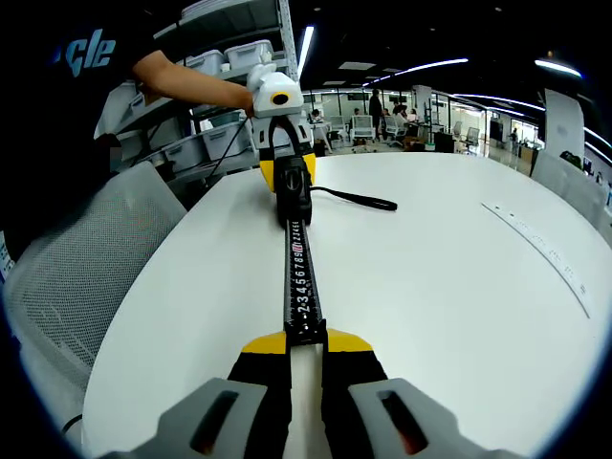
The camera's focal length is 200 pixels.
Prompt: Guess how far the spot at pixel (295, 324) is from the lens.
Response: 12 cm

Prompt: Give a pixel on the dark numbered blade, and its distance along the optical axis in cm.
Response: (299, 277), 16 cm

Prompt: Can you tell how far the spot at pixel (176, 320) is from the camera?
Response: 15 cm

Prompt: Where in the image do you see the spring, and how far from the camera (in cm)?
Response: not in frame

